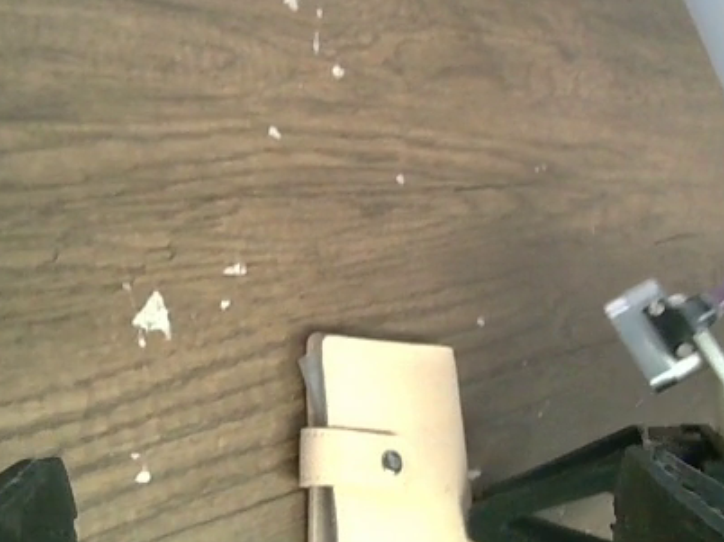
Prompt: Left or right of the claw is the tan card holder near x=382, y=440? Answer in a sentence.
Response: To grasp the tan card holder near x=382, y=440, the jaws have to slide right.

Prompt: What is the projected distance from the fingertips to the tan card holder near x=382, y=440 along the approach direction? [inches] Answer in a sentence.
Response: The axial distance from the jaws to the tan card holder near x=382, y=440 is 5.9 in.

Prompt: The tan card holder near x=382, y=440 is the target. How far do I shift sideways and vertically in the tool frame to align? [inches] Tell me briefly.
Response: Go 0.6 in right and 4.7 in down.

